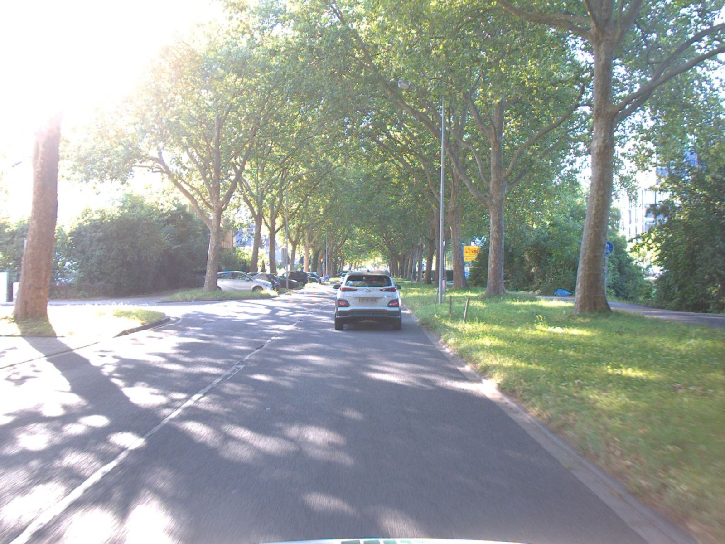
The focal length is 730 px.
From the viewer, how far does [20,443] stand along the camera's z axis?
21.3ft

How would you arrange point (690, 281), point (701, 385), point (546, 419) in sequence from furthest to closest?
point (690, 281), point (701, 385), point (546, 419)

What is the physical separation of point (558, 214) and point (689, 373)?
44666 mm

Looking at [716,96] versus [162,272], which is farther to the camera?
[162,272]

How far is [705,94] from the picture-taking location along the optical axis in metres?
23.7

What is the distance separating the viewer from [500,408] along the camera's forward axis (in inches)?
327

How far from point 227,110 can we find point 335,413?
3633 centimetres

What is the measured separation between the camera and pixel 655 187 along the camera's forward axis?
27.9 meters

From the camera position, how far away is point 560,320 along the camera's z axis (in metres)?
19.0

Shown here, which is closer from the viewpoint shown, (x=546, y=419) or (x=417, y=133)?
(x=546, y=419)

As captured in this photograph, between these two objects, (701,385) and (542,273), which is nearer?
(701,385)

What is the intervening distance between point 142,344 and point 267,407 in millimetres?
8253

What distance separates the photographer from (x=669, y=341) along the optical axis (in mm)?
13040

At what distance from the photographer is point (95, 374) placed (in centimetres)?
1085

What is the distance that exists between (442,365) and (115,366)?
5.27 m

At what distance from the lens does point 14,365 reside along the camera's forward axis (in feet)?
39.2

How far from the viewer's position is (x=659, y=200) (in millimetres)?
29249

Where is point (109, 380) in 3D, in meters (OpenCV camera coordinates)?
(-3.55, 1.45, 10.28)

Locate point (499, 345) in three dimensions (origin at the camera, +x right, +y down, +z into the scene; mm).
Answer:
(2449, 1246, 13076)

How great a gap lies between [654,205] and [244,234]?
1774 inches

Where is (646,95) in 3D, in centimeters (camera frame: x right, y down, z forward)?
(774, -457, 1993)

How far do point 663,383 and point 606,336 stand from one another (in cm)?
613

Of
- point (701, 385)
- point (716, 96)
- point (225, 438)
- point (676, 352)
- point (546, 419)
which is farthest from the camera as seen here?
point (716, 96)
